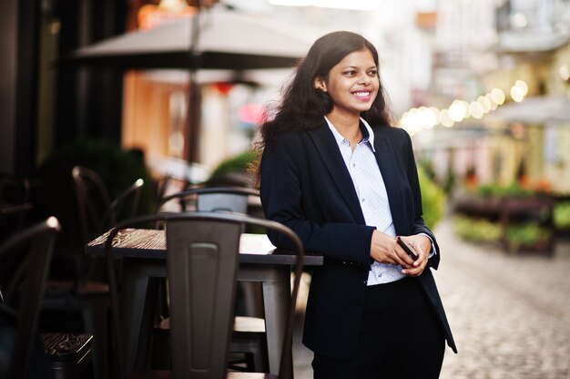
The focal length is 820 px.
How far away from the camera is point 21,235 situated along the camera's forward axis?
197 cm

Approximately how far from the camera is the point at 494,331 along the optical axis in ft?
23.6

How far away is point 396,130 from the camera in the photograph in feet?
10.3

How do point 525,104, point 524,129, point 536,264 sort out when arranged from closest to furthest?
point 536,264 < point 525,104 < point 524,129

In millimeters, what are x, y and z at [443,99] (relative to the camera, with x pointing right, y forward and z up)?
(7901, 40719, 4460)

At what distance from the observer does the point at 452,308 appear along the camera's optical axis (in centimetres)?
831

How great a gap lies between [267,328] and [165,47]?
473cm

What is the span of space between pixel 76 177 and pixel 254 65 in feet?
12.9

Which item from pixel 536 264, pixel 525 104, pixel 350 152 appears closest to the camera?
pixel 350 152

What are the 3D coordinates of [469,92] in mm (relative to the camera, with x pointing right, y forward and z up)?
(9113, 40469, 4793)

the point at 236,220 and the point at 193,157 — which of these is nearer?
the point at 236,220

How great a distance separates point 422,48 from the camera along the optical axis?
61.6 meters

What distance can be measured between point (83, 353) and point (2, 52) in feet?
16.0

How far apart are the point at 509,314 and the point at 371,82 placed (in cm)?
568

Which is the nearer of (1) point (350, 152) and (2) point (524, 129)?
(1) point (350, 152)

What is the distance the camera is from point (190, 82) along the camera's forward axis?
7.48 m

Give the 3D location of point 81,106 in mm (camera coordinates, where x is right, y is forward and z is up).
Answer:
(-2759, 11102, 1130)

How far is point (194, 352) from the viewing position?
2.55 meters

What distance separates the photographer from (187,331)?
2537mm

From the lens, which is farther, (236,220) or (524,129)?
(524,129)

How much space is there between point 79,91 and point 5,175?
4.70 metres

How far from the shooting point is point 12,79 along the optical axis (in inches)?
297

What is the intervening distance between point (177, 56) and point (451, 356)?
12.9 ft
